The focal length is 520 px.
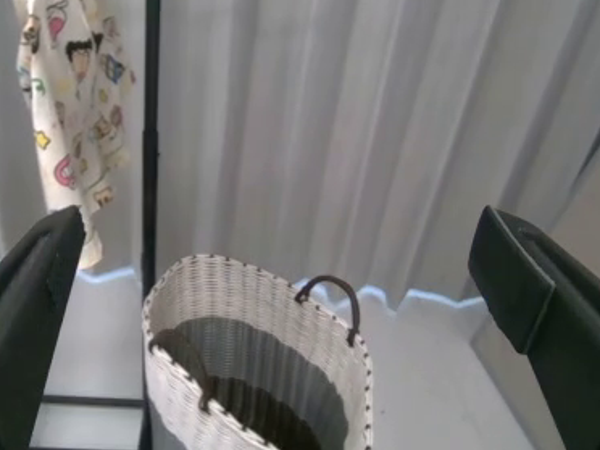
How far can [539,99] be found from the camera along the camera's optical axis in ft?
4.82

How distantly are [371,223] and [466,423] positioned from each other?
0.60 metres

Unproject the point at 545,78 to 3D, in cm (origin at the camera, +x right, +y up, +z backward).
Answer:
(63.6, 38.2, -144.2)

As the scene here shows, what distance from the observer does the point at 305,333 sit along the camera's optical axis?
1012 millimetres

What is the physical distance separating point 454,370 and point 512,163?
2.025ft

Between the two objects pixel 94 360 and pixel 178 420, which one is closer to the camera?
pixel 178 420

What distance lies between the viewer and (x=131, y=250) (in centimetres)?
157.2

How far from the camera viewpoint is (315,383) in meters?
1.04

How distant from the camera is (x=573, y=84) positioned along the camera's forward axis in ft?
4.88

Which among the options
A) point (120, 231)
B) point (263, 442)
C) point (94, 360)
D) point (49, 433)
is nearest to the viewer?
point (263, 442)

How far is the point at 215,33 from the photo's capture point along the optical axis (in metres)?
1.25

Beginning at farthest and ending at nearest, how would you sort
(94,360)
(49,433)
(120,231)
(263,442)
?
1. (120,231)
2. (94,360)
3. (49,433)
4. (263,442)

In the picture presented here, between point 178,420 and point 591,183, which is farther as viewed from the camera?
point 591,183

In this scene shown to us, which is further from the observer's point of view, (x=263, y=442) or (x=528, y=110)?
(x=528, y=110)

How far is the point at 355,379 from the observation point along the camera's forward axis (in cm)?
88.6

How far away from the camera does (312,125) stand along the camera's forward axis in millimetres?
1402

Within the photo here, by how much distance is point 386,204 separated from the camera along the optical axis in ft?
5.09

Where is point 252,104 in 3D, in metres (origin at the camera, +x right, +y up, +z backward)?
(-0.126, 0.312, -1.355)

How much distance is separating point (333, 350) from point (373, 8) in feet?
2.65

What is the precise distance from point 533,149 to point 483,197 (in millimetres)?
187

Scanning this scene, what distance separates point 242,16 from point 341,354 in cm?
80.7

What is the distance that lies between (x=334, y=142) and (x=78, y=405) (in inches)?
36.99

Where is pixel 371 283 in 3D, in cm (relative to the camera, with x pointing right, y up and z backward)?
(22.7, -19.1, -172.8)
